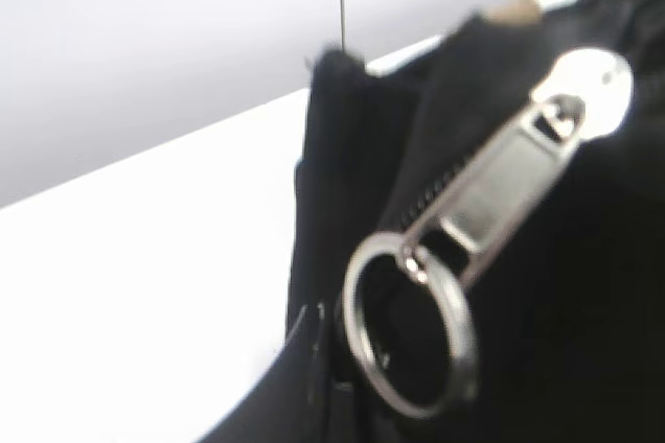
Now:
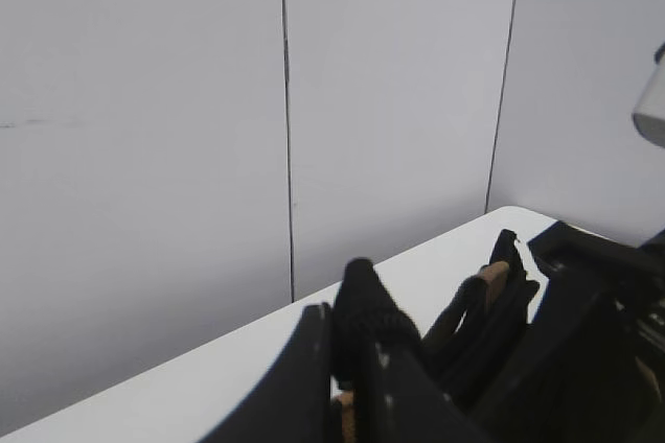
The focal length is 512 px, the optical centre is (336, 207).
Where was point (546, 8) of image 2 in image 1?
out of view
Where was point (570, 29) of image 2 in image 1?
out of view
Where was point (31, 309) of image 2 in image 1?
[38, 81]
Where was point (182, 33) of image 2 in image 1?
out of view
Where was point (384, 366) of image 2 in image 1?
on the gripper
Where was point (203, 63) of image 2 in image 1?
out of view
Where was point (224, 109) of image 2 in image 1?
out of view
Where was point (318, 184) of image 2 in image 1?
out of view
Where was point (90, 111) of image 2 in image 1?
out of view
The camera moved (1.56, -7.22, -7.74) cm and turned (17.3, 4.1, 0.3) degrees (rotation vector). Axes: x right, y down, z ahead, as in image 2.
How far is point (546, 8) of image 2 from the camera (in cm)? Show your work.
In image 1: out of view, so can't triangulate
Depth by eye ≈ 81.8 cm
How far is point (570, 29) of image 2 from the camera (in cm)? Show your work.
In image 1: out of view, so can't triangulate
Depth by eye ≈ 79.9 cm
